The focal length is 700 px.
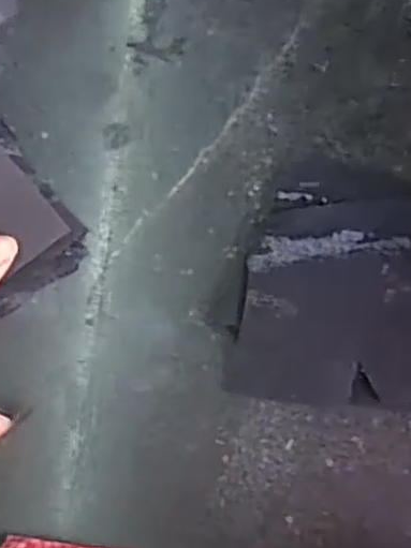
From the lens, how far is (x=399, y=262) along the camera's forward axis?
11.56 inches

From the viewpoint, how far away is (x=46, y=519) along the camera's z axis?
286 mm

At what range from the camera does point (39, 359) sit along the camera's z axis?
292mm

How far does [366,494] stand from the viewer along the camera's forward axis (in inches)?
11.42

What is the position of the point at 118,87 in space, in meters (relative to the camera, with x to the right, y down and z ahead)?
(-0.038, -0.079, 0.307)

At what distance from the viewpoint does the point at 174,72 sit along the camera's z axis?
1.013 feet

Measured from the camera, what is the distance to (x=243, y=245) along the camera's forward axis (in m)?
0.296

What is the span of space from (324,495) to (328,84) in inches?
6.77

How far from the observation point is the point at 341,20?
1.025 feet

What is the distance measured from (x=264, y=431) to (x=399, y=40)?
6.77 inches

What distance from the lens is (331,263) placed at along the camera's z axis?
293 millimetres

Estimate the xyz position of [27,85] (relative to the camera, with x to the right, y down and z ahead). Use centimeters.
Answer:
(-7.7, -8.1, 30.6)

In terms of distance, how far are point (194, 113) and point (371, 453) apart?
0.161 meters

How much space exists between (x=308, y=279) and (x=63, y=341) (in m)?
0.106

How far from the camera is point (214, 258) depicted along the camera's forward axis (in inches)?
11.69

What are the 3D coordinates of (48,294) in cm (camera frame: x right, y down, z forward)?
(-6.7, 0.9, 29.4)

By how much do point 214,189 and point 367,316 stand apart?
0.082 m

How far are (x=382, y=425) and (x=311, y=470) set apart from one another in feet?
0.113
